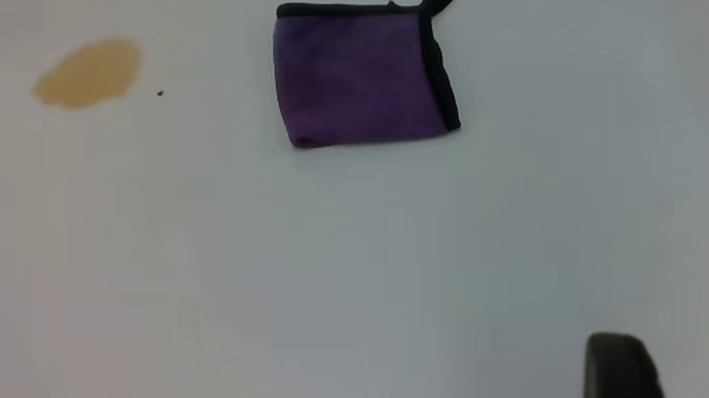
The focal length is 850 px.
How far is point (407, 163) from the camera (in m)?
0.553
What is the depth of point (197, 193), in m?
0.542
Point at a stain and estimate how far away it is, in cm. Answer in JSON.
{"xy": [89, 75], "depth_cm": 59.2}
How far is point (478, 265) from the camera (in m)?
0.515
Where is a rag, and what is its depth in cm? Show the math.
Position in the image: (363, 78)
Edges: (275, 70), (442, 58)
Apparent size = √((442 − 275)² + (70 − 58)²) = 167 px
True size ≈ 11.4 cm
Distance = focal length × true size / apparent size = 850 × 11.4 / 167 = 58.0 cm
